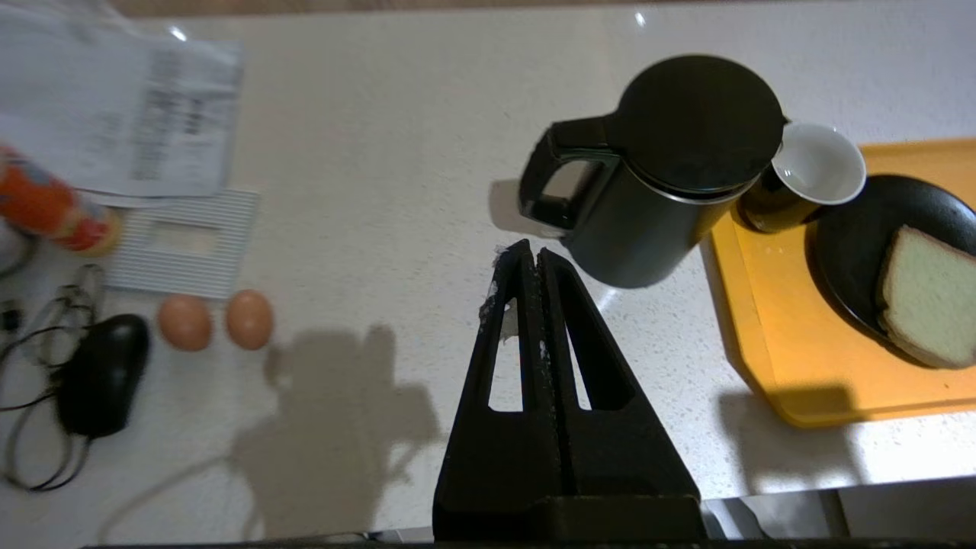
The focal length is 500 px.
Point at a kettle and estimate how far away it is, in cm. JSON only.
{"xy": [671, 167], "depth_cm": 35.8}
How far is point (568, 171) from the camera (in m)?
0.575
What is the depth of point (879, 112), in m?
0.617
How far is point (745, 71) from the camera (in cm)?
37.2
